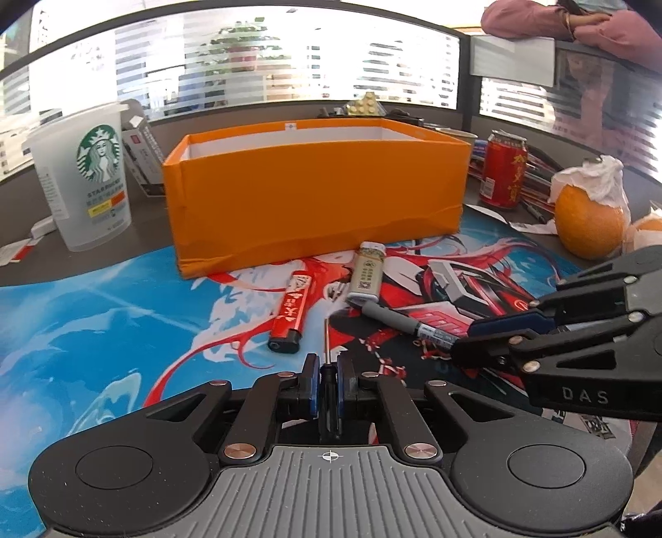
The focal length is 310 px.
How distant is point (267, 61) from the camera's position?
444mm

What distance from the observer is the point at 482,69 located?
0.558 meters

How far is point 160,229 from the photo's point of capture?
0.349 metres

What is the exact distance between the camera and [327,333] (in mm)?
205

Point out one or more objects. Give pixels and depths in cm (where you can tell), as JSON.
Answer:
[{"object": "open orange cardboard box", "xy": [315, 198], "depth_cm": 24.9}, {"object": "small screwdriver", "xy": [327, 356]}, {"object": "red plastic lighter", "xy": [292, 315], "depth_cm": 20.4}, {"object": "grey-and-black marker pen", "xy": [397, 321], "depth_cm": 20.4}, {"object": "printed blue-and-red desk mat", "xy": [104, 315], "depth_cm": 21.2}, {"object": "pale gold lighter", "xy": [366, 273], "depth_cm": 24.6}]

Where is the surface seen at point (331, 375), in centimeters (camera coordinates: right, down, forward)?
(0.0, 3.6, 12.1)

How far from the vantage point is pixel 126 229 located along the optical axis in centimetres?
35.7

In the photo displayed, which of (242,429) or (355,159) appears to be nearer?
(242,429)

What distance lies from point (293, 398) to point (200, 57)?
1.848 feet

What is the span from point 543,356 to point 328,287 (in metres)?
0.170

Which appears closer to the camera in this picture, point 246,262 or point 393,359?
point 393,359

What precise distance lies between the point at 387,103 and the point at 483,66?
0.292m

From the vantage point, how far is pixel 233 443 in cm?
6.1

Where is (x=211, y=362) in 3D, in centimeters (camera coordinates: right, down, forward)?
(-7.7, 4.9, 18.2)

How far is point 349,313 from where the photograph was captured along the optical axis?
0.221m

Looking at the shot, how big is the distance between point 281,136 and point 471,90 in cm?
57.0

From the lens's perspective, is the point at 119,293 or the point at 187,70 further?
the point at 187,70

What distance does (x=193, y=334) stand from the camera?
0.202m
